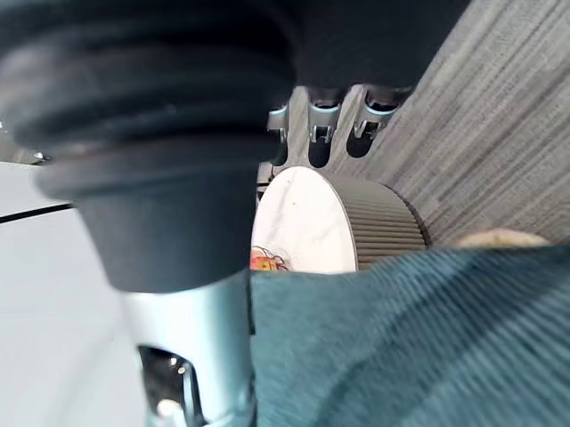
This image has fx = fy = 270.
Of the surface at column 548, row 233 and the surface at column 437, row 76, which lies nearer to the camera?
The surface at column 548, row 233
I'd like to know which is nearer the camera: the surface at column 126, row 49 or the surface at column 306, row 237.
The surface at column 126, row 49
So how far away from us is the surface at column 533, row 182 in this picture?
20.9 inches
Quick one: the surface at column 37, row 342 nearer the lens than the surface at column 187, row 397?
No
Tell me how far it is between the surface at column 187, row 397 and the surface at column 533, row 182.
28.4 inches
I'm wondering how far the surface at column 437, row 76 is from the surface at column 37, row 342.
52.0 inches
